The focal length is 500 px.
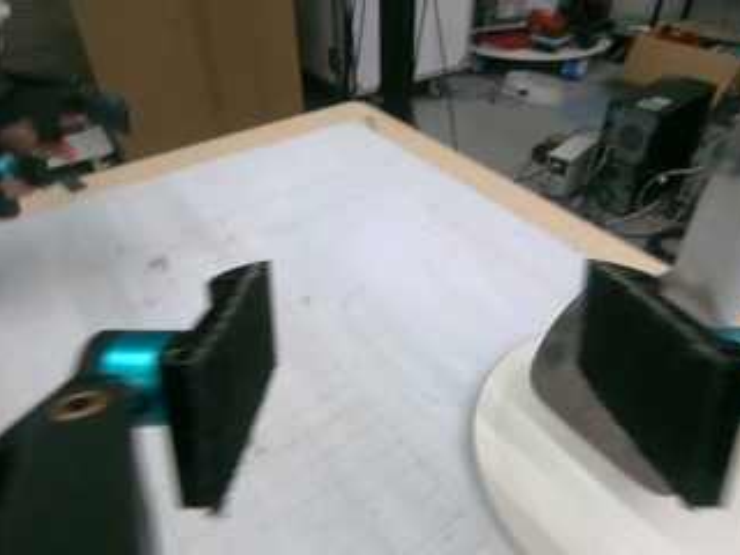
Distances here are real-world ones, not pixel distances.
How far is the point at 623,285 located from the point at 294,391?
30.2cm

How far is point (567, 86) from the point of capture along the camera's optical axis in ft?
8.606

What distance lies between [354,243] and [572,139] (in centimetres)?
152.2

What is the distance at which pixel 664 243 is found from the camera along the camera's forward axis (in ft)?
5.058

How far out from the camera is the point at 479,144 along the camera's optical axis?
7.038 ft

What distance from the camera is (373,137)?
684 millimetres

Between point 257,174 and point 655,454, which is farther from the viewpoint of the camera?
point 257,174

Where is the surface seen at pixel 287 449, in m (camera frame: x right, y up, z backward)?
(-0.053, -0.112, -0.328)

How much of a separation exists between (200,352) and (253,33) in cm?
204.8

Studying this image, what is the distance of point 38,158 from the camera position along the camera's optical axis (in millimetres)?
359

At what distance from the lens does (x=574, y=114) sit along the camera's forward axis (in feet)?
7.714

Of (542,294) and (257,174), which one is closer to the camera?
(542,294)

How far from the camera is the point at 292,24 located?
6.298ft

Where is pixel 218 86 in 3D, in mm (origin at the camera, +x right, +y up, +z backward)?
(-568, 716, -1886)

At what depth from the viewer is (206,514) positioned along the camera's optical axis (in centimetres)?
29.6

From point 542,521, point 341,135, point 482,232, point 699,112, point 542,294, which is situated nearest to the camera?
point 542,521

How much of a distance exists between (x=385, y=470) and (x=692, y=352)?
10.65 inches
